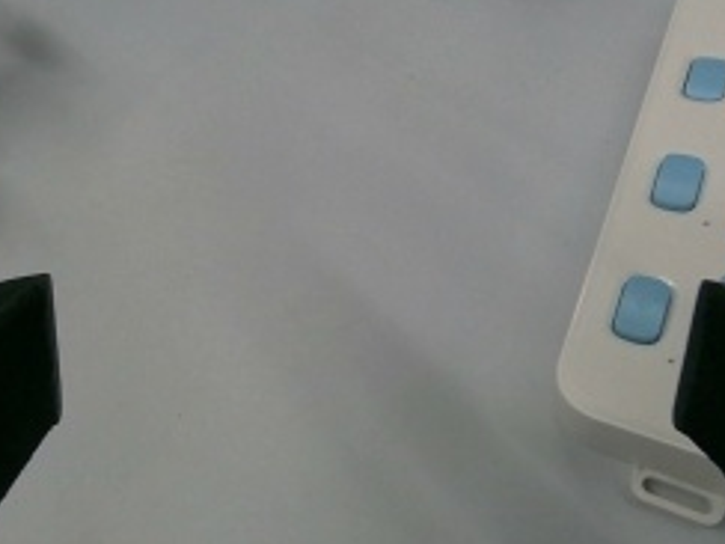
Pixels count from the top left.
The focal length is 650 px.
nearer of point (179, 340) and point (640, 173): point (640, 173)
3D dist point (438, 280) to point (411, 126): 7.2cm
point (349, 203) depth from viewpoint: 25.0cm
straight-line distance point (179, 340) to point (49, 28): 24.7cm
